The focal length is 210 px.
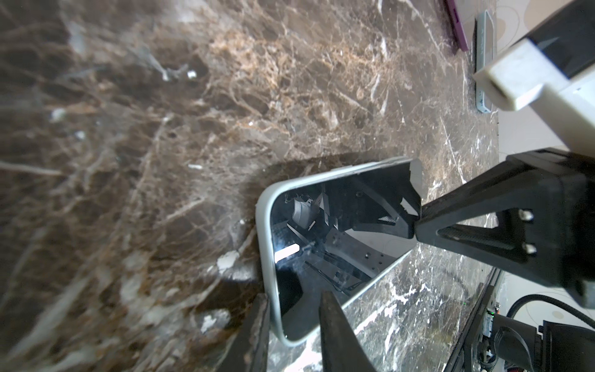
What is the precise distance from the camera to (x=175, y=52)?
7.5 cm

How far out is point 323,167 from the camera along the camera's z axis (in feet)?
0.41

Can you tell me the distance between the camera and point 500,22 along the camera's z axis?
19.93 inches

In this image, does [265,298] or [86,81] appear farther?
[265,298]

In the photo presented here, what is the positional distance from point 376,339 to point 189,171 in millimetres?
177

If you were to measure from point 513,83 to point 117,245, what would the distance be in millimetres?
201

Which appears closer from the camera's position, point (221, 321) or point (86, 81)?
point (86, 81)

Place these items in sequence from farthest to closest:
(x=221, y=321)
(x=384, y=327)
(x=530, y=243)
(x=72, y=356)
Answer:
1. (x=384, y=327)
2. (x=530, y=243)
3. (x=221, y=321)
4. (x=72, y=356)

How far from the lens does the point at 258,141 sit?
97 mm

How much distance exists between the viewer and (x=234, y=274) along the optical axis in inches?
3.52

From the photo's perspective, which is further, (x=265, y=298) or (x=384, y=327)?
(x=384, y=327)

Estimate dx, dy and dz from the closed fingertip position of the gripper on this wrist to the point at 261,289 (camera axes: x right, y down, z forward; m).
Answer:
(-0.015, -0.006, 0.004)

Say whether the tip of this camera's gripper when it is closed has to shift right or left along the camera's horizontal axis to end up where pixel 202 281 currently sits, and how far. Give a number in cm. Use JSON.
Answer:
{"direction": "left", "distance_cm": 3.5}

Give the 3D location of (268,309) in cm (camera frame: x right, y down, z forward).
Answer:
(-1.1, 4.9, 8.8)

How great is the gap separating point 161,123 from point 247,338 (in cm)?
7.3

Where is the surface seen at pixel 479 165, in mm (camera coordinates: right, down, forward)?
(331, -35, 374)

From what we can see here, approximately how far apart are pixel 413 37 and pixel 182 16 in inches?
8.37

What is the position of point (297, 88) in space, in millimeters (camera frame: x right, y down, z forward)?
(1, -49, 111)

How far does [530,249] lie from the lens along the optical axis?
12.9 centimetres

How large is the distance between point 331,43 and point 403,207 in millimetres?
119

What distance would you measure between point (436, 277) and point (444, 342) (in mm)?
88

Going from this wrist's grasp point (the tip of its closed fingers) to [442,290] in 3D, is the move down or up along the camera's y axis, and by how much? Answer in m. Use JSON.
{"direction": "down", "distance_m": 0.069}

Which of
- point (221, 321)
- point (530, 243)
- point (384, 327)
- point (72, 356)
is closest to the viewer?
point (72, 356)

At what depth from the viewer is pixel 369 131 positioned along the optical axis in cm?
15.3

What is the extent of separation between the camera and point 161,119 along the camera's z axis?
0.238 feet

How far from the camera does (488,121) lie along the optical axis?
1.377 ft

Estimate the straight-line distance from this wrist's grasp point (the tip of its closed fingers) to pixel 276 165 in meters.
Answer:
0.06
